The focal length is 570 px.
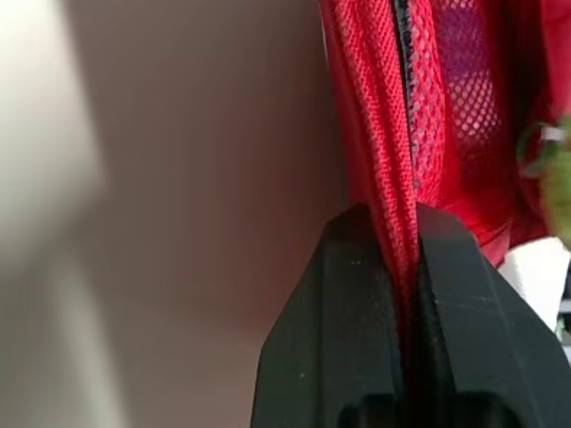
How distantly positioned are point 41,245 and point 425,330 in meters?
0.07

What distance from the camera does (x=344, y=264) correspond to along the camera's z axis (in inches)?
2.72

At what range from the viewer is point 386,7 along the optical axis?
7.3 centimetres

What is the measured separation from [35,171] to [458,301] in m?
0.08

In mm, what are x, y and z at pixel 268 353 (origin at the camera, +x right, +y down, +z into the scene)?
(-2, 15, 65)

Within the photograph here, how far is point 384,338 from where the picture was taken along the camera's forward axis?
0.203 feet

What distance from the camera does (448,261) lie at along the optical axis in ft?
0.23

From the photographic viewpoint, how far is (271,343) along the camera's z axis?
65 millimetres

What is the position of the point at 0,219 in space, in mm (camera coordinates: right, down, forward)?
(-48, 1, 100)

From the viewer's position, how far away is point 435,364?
6.1cm

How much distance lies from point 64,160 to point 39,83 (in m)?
0.01

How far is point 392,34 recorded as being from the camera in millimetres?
73

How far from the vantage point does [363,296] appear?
66 mm

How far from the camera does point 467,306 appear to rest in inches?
2.51

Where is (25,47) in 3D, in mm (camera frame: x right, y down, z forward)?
(-48, -31, 106)

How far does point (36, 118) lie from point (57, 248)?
24 millimetres
